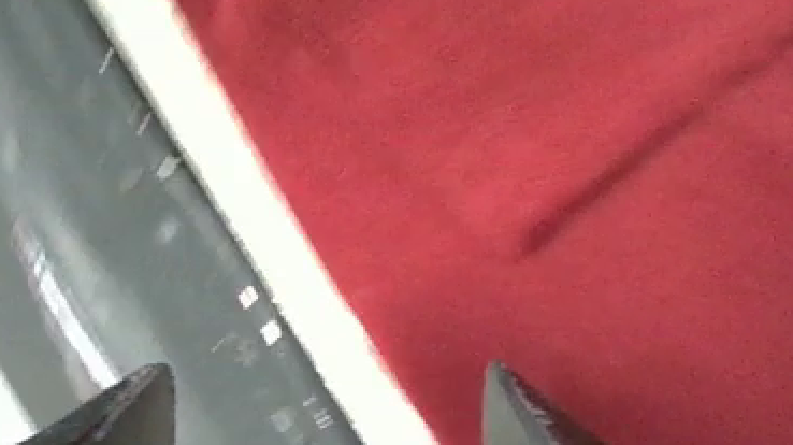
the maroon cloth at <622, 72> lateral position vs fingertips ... Right by 5.5 cm
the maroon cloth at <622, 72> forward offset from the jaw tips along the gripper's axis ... 5.0 cm
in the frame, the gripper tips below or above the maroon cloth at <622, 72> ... Below
